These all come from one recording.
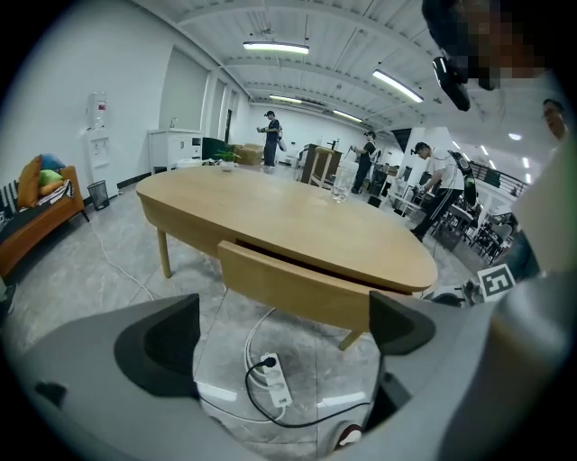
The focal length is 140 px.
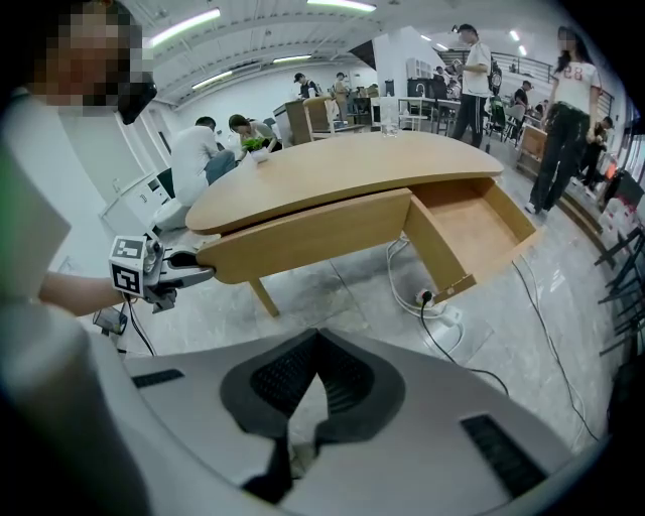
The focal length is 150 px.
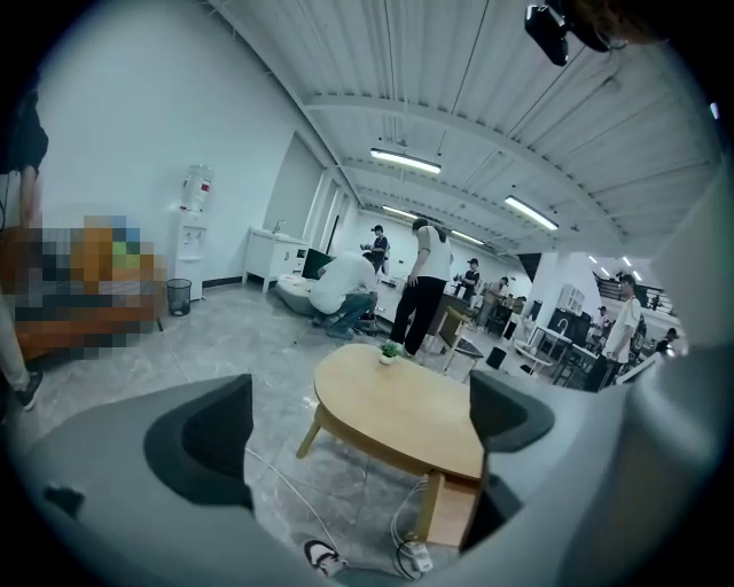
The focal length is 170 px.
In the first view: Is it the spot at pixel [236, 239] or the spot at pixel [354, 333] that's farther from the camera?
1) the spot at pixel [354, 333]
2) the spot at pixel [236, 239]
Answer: 1
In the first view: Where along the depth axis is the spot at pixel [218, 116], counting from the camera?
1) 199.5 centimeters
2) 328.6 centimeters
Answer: 2
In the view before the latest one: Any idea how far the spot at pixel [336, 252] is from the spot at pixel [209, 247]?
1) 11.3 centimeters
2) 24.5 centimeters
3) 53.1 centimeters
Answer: 2
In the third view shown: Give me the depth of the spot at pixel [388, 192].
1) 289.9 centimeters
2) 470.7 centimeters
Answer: 2
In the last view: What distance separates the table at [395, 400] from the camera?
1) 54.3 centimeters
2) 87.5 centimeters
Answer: 1
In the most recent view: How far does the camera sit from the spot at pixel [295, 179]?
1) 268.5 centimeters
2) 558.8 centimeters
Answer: 1
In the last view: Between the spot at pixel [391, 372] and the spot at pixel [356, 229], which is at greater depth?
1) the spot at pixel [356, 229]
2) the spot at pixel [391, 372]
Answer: 1
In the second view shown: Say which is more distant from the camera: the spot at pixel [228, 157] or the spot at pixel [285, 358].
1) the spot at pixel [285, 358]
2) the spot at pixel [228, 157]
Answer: 2
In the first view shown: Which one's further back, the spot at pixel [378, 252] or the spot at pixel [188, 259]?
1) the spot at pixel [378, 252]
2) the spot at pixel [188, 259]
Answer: 2
